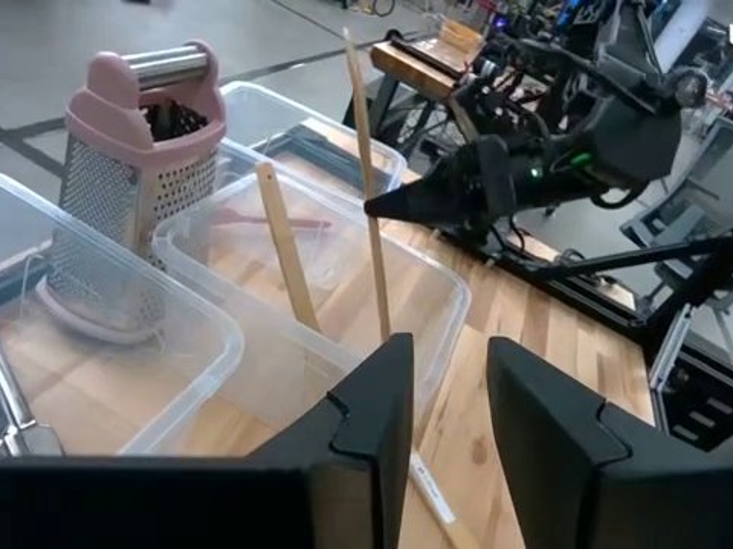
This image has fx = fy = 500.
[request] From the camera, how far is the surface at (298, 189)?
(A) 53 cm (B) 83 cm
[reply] (A) 53 cm
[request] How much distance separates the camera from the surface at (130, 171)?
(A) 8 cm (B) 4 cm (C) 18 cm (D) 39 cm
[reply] (D) 39 cm
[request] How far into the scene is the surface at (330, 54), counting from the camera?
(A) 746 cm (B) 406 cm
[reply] (B) 406 cm
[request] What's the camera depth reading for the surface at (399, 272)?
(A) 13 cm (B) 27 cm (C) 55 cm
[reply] (C) 55 cm
